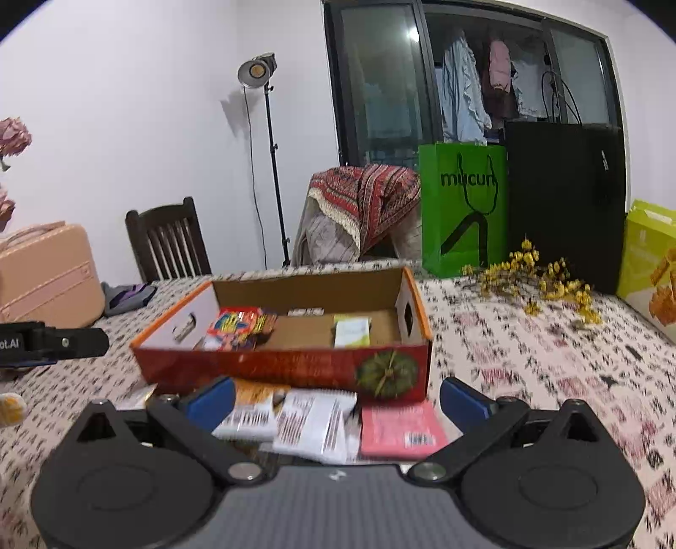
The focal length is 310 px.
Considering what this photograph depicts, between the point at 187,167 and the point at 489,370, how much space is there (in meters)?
1.386

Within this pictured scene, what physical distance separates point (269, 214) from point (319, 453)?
5.898 ft

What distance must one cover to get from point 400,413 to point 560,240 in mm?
486

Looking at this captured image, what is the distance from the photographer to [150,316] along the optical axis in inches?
23.09

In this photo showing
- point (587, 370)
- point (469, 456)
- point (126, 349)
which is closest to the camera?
point (469, 456)

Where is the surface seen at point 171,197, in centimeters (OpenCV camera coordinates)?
(-68.8, -43.3, 109.7)

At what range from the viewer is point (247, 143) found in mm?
1665

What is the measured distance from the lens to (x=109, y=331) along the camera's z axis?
1.728 feet

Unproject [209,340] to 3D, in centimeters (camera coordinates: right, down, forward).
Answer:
(-17.4, 4.9, 39.2)

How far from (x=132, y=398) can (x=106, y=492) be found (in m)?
0.308

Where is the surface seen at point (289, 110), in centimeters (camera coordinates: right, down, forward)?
(-30.6, -116.3, 162.2)

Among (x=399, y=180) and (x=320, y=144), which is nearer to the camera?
(x=399, y=180)

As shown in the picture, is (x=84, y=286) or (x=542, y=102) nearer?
(x=84, y=286)

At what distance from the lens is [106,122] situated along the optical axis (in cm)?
67.8

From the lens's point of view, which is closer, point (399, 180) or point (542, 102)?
point (399, 180)

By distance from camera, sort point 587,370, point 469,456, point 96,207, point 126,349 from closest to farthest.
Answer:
1. point 469,456
2. point 587,370
3. point 126,349
4. point 96,207

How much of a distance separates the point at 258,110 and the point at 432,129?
121.6 centimetres

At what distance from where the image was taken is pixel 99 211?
73.3 cm

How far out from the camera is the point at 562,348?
33.9 centimetres

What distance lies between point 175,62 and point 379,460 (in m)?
1.562

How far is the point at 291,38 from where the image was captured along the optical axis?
4.586 ft

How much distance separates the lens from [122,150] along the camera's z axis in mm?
786

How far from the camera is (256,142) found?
164.5 centimetres
